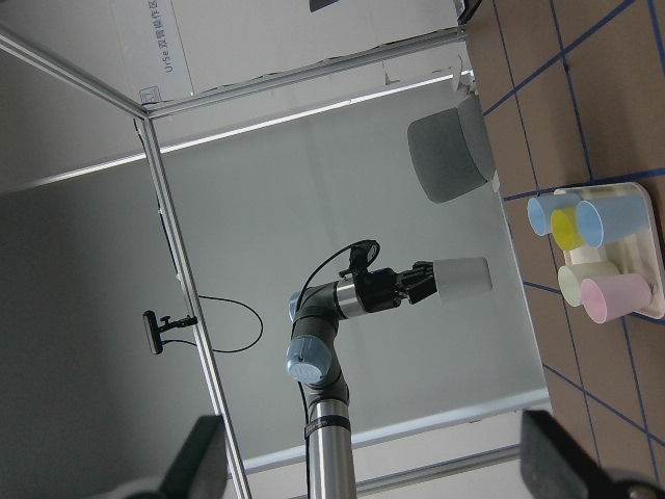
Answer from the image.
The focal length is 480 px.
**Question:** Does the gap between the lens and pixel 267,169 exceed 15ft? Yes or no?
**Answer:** No

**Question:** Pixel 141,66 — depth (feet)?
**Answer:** 8.2ft

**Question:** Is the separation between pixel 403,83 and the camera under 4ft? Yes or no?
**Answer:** No

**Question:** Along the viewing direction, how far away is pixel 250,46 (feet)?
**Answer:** 8.1ft

